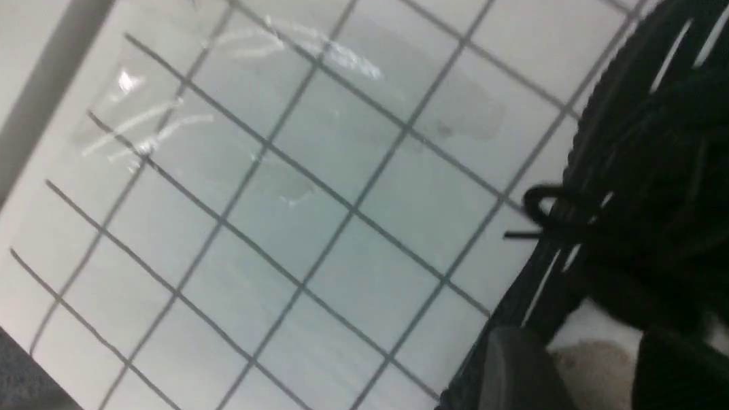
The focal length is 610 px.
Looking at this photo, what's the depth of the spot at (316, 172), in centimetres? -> The distance from the camera to the spot at (316, 172) is 26.7 cm.
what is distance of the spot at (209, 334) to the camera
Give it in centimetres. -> The estimated depth of the spot at (209, 334) from the camera is 27.8 cm.
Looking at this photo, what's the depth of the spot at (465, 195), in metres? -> The spot at (465, 195) sits 0.251 m from the camera.
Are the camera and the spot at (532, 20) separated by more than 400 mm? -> No
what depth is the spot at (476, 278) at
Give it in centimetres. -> The estimated depth of the spot at (476, 278) from the camera is 24.9 cm.
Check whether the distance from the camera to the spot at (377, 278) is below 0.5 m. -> Yes
